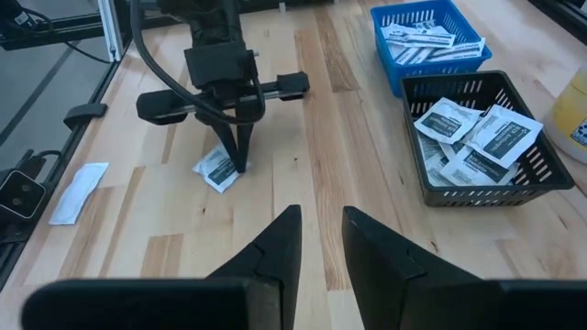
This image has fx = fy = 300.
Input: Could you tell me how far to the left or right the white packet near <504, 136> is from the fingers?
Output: Right: 0.187 meters
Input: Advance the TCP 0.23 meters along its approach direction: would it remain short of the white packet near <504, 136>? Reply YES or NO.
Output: NO
